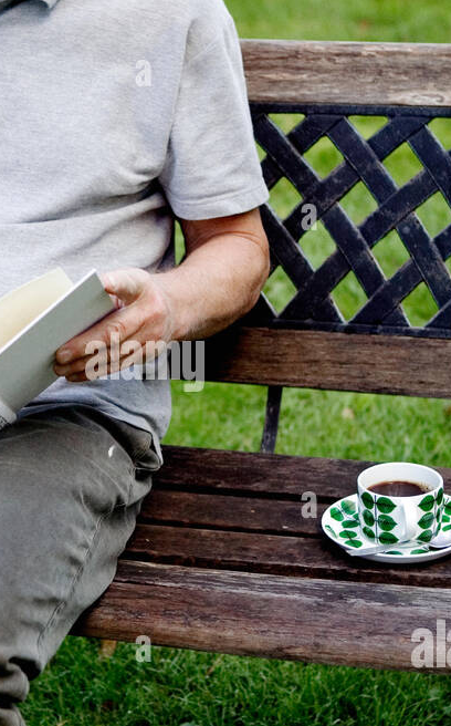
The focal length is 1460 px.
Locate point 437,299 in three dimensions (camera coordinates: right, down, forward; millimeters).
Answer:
(418, -125, 2919)

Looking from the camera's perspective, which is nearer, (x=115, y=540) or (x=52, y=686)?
(x=115, y=540)

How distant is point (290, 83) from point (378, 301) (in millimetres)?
471

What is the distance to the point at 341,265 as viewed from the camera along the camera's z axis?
2.99 m

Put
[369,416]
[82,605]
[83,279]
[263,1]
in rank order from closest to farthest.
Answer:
[83,279] → [82,605] → [369,416] → [263,1]

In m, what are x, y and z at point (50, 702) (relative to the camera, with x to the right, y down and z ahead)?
(-0.39, 0.75, 3.17)

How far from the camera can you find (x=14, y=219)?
8.32ft

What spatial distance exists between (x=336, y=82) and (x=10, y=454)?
1.08 m

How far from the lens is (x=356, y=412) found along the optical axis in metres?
4.13

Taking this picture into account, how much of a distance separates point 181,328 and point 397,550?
0.53 m

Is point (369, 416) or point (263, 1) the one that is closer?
point (369, 416)

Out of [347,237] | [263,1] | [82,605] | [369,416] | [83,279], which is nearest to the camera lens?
[83,279]

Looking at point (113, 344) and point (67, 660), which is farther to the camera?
point (67, 660)

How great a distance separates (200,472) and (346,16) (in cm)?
396

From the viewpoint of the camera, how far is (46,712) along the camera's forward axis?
3134 millimetres

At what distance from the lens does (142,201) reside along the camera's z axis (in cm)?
264

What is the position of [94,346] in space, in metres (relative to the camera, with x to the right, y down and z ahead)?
(-0.20, -0.02, 2.20)

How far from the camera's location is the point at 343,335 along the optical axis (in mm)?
2975

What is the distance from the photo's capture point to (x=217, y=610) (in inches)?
91.4

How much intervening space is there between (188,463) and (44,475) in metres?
0.62

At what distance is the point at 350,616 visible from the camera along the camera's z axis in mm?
2311

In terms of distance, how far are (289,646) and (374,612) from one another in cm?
15

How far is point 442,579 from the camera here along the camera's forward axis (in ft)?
8.01
